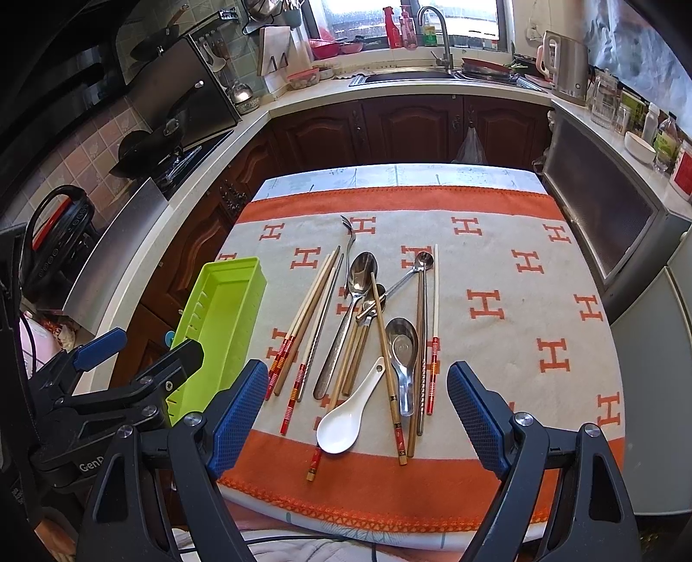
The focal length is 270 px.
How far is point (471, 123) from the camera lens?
0.763 m

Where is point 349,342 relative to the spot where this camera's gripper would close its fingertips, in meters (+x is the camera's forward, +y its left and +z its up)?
(0.197, 0.012, -0.019)

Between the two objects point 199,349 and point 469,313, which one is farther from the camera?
point 469,313

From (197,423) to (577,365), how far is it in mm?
379

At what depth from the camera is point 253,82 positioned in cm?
80.3

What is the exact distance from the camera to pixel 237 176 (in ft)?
2.296

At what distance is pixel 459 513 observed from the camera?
7.51 inches

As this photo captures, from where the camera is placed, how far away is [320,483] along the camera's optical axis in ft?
0.776

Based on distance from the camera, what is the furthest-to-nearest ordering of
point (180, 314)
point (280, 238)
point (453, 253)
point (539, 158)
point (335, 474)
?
point (539, 158)
point (180, 314)
point (280, 238)
point (453, 253)
point (335, 474)

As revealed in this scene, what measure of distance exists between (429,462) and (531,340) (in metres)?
0.192

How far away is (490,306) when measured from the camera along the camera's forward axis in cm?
31.8

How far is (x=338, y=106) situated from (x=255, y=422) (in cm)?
97.8

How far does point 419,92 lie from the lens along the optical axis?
0.701m

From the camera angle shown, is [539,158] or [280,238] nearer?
[280,238]

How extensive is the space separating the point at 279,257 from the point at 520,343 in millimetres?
391

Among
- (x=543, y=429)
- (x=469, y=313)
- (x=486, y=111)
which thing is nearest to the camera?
(x=543, y=429)

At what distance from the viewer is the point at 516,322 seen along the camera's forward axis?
298 millimetres

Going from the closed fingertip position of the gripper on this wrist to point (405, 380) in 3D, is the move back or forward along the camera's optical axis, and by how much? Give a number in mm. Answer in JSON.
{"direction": "forward", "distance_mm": 150}

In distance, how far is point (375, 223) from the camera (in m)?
0.440

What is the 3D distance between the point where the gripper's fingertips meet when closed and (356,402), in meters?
0.170

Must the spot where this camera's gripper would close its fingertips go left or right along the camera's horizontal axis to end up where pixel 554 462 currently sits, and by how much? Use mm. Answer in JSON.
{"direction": "right", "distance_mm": 63}

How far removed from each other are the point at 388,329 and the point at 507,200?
1.154 ft

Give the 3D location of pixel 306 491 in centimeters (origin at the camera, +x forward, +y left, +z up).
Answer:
(23.2, 5.8, -21.6)

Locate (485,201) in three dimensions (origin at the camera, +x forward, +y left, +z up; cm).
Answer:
(43.0, -23.6, 17.8)

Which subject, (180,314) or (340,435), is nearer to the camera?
(340,435)

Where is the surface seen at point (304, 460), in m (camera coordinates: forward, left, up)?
(0.254, 0.061, -0.185)

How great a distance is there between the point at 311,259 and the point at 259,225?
172 millimetres
